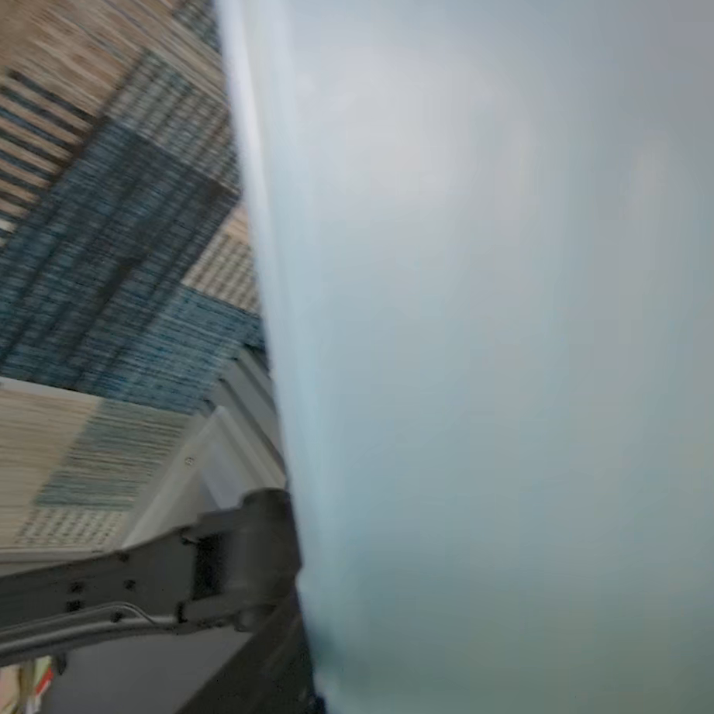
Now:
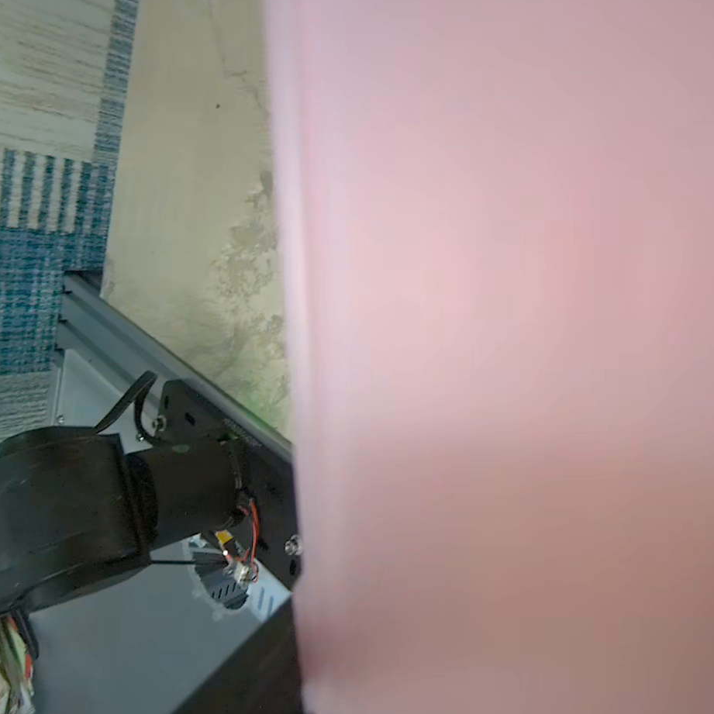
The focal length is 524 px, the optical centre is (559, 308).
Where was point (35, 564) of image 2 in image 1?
[259, 590]
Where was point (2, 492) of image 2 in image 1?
[250, 530]
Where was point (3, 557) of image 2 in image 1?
[240, 579]
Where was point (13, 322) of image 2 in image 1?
[191, 372]
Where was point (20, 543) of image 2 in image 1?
[255, 575]
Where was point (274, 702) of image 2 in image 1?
on the gripper
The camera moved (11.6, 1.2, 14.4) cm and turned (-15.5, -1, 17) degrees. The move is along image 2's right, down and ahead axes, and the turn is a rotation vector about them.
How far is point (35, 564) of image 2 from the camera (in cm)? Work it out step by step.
Same point in image 1: (259, 590)
Lens distortion: small, but non-square pixels can throw off triangulation
Estimated depth ≈ 26.8 cm
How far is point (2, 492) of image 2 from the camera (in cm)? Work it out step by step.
Same point in image 1: (250, 530)
Lens distortion: small, but non-square pixels can throw off triangulation
Estimated depth ≈ 27.4 cm
